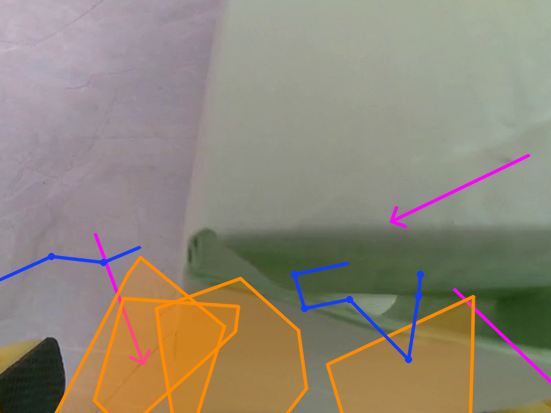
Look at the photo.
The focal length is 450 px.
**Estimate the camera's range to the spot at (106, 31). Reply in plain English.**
In this image, the depth of the spot at (106, 31) is roughly 0.217 meters.

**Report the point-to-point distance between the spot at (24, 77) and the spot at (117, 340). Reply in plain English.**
Going straight from the spot at (24, 77) to the spot at (117, 340) covers 0.132 meters.

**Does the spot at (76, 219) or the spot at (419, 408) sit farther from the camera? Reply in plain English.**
Of the spot at (76, 219) and the spot at (419, 408), the one with the larger depth is the spot at (76, 219).

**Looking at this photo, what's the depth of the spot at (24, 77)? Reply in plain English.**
The spot at (24, 77) appears at a camera distance of 0.196 meters.

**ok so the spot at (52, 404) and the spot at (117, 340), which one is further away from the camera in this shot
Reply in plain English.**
As for the spot at (52, 404) and the spot at (117, 340), the farther away is the spot at (117, 340).

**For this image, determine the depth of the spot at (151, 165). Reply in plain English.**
From the lens, the spot at (151, 165) is about 0.178 meters away.

